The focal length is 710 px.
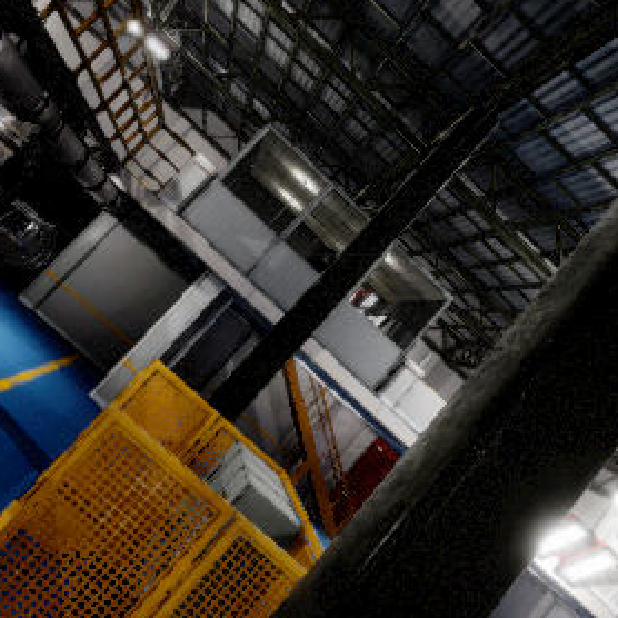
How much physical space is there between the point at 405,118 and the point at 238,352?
1458 centimetres

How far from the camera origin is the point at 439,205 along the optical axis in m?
18.7

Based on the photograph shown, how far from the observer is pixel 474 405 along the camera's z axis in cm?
247

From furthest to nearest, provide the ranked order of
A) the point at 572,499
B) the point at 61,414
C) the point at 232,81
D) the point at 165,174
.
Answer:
1. the point at 165,174
2. the point at 232,81
3. the point at 61,414
4. the point at 572,499

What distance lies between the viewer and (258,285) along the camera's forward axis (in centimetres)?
1630

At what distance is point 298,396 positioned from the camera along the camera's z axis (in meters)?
25.9

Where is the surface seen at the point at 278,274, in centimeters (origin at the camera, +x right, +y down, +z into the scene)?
(-66, -85, 1636)

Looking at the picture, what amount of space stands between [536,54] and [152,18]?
41.8ft

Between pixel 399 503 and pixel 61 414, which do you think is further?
pixel 61 414

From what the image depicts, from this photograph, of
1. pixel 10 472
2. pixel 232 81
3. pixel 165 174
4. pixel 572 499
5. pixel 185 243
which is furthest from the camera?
pixel 165 174

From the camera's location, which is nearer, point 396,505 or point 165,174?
point 396,505

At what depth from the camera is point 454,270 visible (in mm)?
21690

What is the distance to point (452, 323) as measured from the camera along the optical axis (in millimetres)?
28339

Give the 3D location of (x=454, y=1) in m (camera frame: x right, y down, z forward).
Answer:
(2.30, -4.87, 10.84)

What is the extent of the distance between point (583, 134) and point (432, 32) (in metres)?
3.15

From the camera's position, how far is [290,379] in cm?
2582

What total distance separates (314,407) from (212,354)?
15.0ft

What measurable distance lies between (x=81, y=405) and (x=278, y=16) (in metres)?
8.55

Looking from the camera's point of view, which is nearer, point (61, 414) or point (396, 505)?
point (396, 505)

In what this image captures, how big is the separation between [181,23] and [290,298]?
34.4ft

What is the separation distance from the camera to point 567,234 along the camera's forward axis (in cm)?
1413

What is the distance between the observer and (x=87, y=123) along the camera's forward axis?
11.8 meters

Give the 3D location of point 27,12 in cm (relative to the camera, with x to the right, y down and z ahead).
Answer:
(-299, -319, 758)
